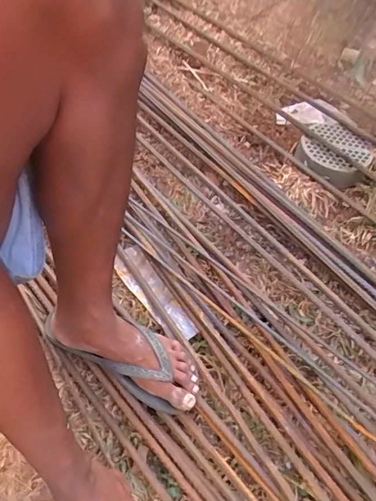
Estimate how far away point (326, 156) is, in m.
0.906
